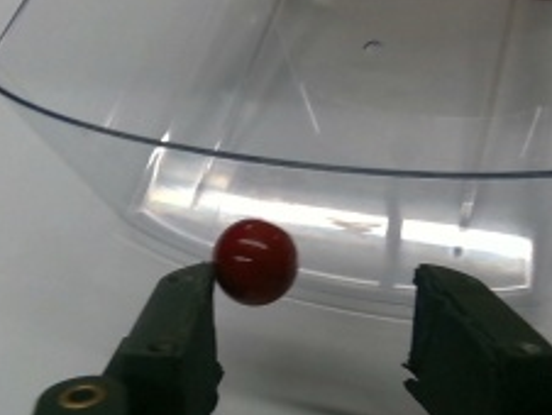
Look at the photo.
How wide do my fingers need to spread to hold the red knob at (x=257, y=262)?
1.5 cm.
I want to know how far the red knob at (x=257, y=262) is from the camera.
8.9 cm.
